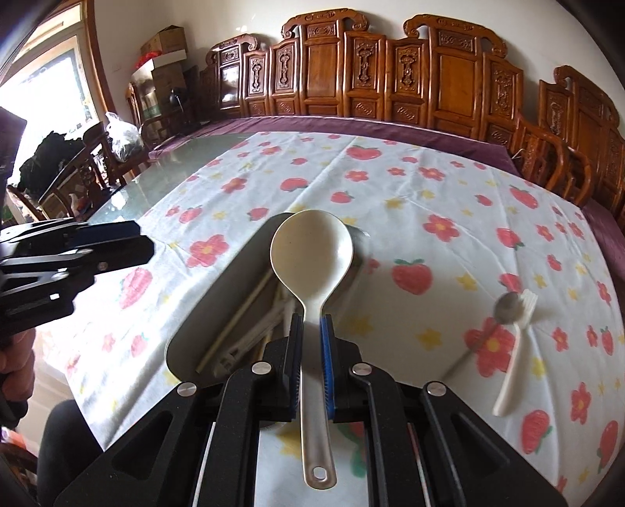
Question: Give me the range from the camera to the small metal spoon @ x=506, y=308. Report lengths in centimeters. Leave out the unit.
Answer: 20.3

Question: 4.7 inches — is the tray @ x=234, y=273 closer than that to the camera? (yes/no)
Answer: no

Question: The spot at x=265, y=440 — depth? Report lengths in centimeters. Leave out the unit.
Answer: 16.3

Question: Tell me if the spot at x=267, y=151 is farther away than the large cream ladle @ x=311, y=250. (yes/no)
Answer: yes

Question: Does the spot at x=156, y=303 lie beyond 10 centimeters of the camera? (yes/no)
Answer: yes

